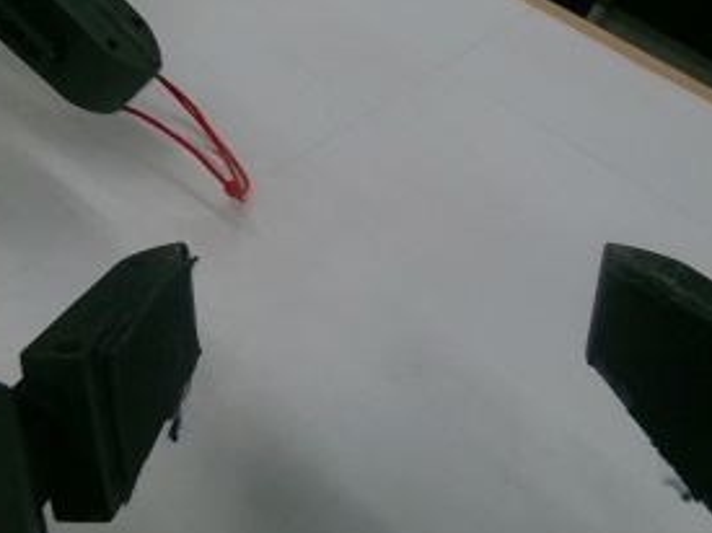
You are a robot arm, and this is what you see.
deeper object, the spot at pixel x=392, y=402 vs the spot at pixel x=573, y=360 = The spot at pixel x=573, y=360.
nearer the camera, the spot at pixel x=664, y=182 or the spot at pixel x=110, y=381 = The spot at pixel x=110, y=381.
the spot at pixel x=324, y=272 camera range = 17.0 cm.
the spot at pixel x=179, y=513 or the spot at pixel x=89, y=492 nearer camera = The spot at pixel x=89, y=492.
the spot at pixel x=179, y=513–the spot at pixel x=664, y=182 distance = 26.0 cm.
